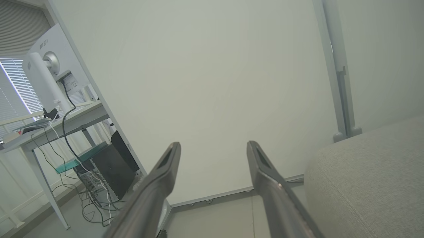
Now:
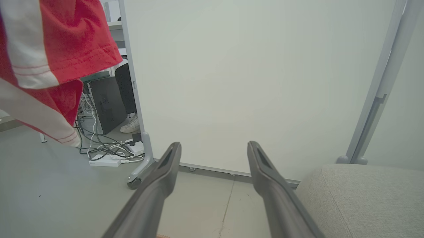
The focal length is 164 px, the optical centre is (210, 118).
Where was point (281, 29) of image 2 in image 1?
[231, 52]
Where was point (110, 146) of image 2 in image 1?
hidden
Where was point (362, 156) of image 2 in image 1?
[354, 126]
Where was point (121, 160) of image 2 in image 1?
hidden
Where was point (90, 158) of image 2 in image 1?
hidden
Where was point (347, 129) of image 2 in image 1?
[328, 108]
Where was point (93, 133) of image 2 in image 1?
[109, 203]
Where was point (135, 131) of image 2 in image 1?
hidden
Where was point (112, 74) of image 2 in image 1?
[109, 143]
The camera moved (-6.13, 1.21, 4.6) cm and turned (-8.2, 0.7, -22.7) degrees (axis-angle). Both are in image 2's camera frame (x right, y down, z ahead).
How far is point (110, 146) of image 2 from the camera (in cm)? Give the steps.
Same point in image 1: hidden, so can't triangulate
Estimated depth ≈ 116.5 cm
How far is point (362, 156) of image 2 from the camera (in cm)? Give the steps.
Same point in image 1: (354, 126)
Lens distortion: too large to triangulate
Estimated depth ≈ 65.0 cm
